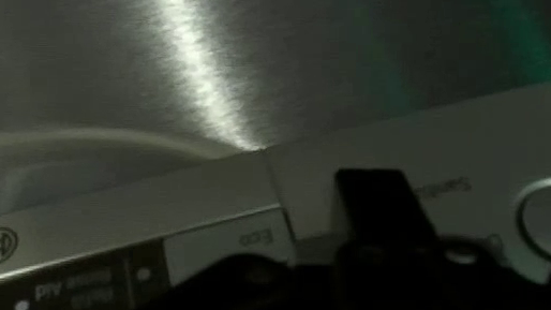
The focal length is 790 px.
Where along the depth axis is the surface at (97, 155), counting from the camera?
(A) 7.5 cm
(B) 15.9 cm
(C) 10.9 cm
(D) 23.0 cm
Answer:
(D)
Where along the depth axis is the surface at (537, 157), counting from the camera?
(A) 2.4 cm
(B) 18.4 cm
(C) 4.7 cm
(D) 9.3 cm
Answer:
(B)
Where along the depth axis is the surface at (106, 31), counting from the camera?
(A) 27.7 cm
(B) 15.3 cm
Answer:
(A)
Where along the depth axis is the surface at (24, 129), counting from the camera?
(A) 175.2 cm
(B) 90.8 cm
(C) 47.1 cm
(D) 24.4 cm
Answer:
(D)
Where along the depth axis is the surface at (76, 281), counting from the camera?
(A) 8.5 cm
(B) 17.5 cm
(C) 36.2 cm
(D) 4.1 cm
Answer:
(B)
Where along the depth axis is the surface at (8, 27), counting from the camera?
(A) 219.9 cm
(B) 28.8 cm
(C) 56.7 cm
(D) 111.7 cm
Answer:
(B)
